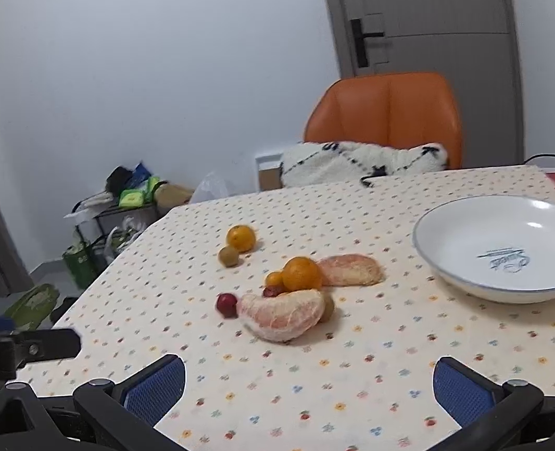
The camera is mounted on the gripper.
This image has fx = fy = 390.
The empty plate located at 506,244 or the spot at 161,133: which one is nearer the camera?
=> the empty plate located at 506,244
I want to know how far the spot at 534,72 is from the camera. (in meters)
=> 1.280 meters
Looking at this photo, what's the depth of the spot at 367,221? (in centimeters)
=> 49.6 centimeters
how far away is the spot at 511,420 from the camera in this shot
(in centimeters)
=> 6.2 centimeters
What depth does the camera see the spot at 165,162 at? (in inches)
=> 78.1 inches
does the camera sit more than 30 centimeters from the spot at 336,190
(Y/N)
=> Y
